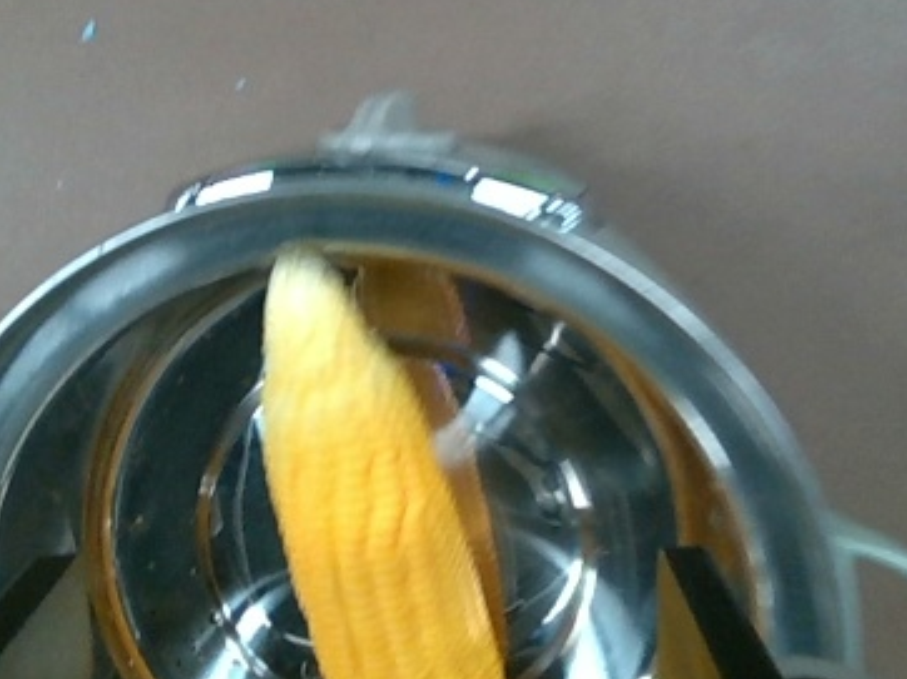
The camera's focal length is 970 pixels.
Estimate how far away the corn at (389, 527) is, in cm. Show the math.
Physical size ≈ 3.6 cm
Edges: (287, 560), (457, 507)
Size in pixels = √((457 − 287)² + (560 − 507)²) = 178 px
Depth = focal length × physical size / size in pixels = 970 × 3.6 / 178 = 19.6 cm
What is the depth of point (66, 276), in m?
0.194
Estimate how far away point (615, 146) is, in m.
0.343
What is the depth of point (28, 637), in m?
0.127
